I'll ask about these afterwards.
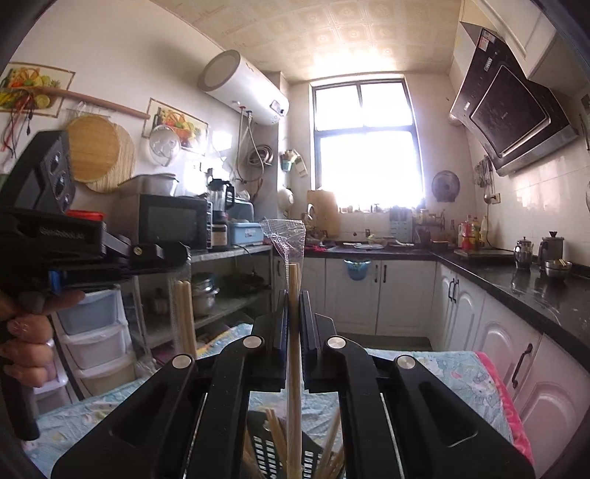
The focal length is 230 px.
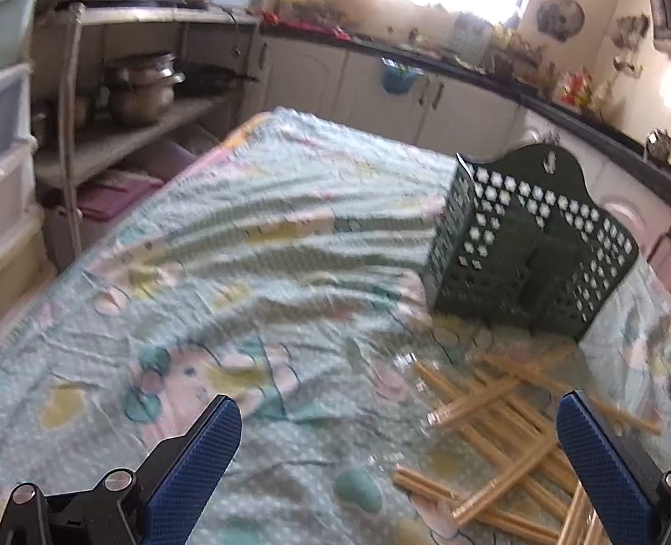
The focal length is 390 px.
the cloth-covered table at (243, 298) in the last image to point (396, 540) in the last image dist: 0.20m
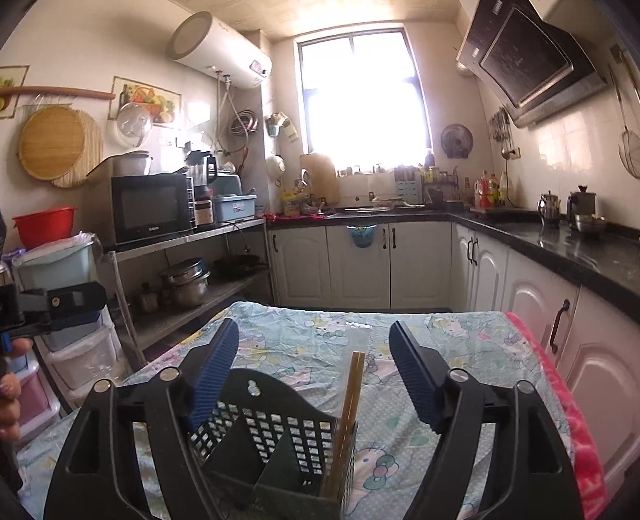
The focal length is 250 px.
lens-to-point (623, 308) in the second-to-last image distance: 0.40m
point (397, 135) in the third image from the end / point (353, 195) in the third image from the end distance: 0.82m
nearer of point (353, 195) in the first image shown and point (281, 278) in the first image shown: point (281, 278) in the first image shown
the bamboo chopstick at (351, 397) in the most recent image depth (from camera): 0.17m
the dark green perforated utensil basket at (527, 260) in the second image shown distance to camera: 0.29m
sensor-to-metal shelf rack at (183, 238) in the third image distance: 0.99m
